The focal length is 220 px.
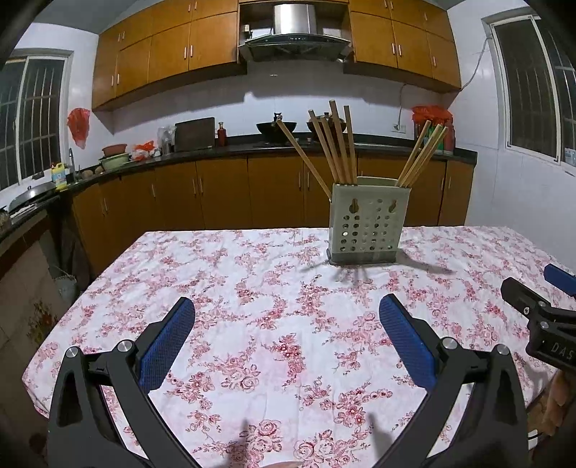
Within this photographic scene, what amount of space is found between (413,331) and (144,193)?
74.92 inches

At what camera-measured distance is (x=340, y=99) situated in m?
1.719

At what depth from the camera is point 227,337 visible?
238 mm

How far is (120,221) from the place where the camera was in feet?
4.798

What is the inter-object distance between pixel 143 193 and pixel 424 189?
2.239 meters

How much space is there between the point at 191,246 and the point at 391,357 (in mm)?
423

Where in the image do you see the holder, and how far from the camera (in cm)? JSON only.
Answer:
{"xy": [365, 223], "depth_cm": 34.8}

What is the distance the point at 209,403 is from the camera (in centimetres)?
15.8

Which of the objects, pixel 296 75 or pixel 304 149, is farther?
pixel 296 75

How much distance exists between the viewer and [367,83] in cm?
163.9

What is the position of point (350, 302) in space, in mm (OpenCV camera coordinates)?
(88, 96, 291)

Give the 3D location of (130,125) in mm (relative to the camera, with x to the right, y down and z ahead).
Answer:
(-1699, -1170, 1748)

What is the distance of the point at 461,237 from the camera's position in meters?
0.459

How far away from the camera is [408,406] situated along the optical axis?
140 millimetres

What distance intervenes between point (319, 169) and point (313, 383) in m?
1.414

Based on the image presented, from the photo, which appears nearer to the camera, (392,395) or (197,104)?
(392,395)

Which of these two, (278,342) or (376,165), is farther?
(376,165)

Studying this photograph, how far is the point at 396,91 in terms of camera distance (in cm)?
164.9
